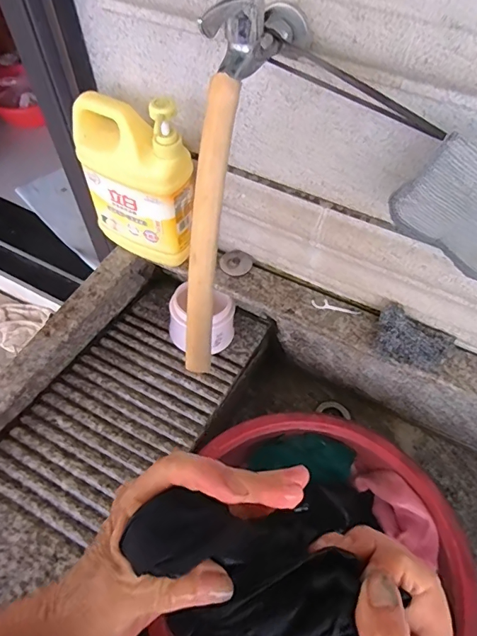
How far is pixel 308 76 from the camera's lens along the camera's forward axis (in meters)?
0.434

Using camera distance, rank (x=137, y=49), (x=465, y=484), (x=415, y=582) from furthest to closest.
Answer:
(x=465, y=484) > (x=137, y=49) > (x=415, y=582)

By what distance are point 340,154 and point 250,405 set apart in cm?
44.3

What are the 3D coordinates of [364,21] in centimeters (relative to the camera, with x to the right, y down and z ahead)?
(10.0, -23.3, 35.9)

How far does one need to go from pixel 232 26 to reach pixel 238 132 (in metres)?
0.204

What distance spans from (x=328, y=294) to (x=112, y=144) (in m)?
0.347

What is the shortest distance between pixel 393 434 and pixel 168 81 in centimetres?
61.4

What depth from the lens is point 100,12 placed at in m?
0.498

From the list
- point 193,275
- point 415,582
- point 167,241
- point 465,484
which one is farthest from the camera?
point 465,484

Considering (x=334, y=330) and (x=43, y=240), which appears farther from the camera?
(x=43, y=240)

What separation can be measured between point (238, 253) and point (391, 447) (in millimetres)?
345

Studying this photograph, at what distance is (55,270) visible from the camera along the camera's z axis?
139.6 centimetres

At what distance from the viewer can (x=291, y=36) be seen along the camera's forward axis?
388 mm

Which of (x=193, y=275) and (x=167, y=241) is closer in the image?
(x=193, y=275)

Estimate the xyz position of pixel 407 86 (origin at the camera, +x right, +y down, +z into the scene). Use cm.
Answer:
(14.6, -19.9, 39.2)

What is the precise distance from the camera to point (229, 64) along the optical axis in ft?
1.105

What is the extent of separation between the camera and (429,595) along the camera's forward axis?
0.766 ft

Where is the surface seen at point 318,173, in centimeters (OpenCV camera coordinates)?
(9.1, -16.3, 51.5)

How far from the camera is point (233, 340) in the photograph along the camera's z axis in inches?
28.45

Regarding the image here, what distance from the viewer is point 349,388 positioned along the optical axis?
30.72 inches

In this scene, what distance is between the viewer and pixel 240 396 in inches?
31.09

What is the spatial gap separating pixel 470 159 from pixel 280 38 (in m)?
0.182

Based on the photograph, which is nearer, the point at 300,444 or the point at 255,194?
the point at 255,194
